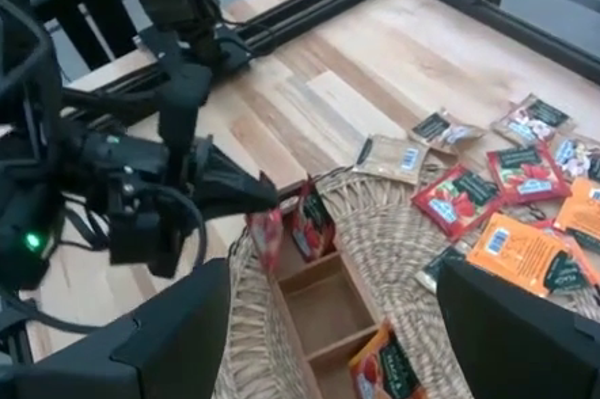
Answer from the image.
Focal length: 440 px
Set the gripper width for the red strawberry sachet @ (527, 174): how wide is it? 0.067 m.
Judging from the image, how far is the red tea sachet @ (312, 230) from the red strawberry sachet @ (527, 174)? 0.248 m.
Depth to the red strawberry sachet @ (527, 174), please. 0.476 m.
